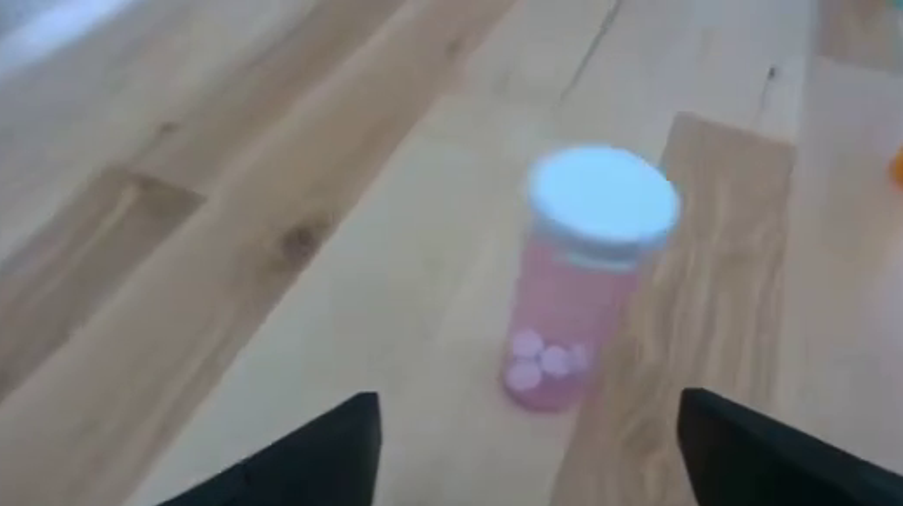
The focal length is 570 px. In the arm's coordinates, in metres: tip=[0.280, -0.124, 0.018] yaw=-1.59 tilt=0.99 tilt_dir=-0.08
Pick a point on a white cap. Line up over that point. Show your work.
White cap: pixel (604, 197)
Going straight down, the gripper lands at: (508, 472)
Gap right in the picture ≈ 0.009 m
Gap up in the picture ≈ 0.025 m
Picture right, in the arm's axes = (cos(yaw), sin(yaw)) = (cos(-1.59), sin(-1.59)) = (-0.019, -1.000)
Picture up, in the arm's axes = (-sin(yaw), cos(yaw)) = (1.000, -0.019)
Move = gap right · picture right + gap up · picture up = 0.009 · (-0.019, -1.000) + 0.025 · (1.000, -0.019) = (0.025, -0.009) m
Goal = tip + move = (0.280, -0.124) + (0.025, -0.009) = (0.305, -0.133) m
Length of the move = √(0.025² + (-0.009)²) = 0.027 m
Lined up before the move (within 0.02 m)? 0.027 ≥ 0.02, so no
